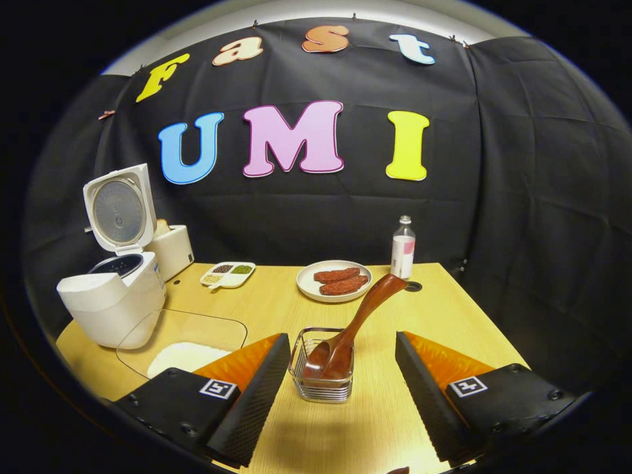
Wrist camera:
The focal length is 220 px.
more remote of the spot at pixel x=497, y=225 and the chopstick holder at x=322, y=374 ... the spot at pixel x=497, y=225
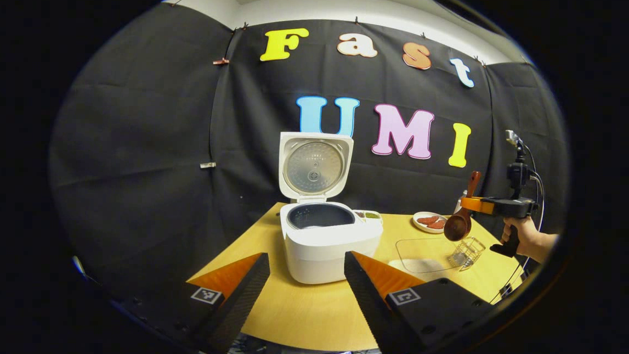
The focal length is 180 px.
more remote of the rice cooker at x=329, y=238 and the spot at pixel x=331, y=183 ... the spot at pixel x=331, y=183
